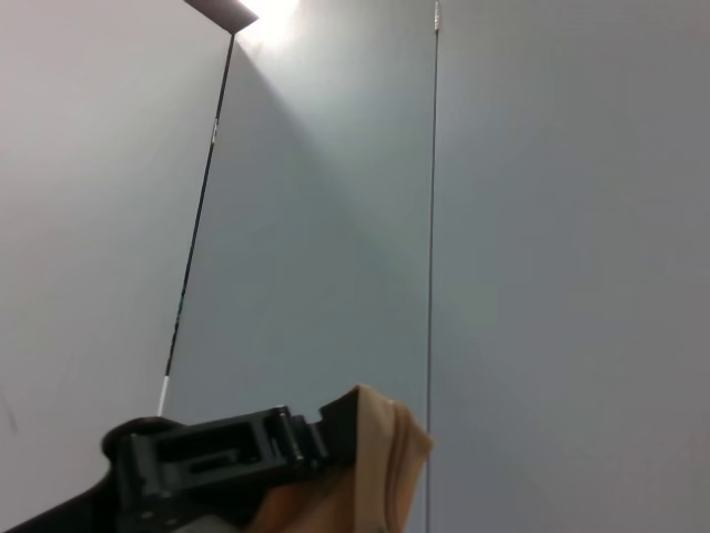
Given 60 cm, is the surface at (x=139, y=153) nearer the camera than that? Nope
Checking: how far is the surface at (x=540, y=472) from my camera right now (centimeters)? Approx. 49.5 cm
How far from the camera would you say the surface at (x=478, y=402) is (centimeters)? Approx. 55.1 cm
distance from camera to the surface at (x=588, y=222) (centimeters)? Approx. 54.8 cm
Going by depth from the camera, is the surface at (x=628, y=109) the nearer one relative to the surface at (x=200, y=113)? Yep
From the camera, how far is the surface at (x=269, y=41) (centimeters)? Approx. 103.5 cm
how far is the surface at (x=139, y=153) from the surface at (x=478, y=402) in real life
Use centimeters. Approx. 60.6 cm
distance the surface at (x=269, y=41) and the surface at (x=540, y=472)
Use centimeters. Approx. 78.3 cm
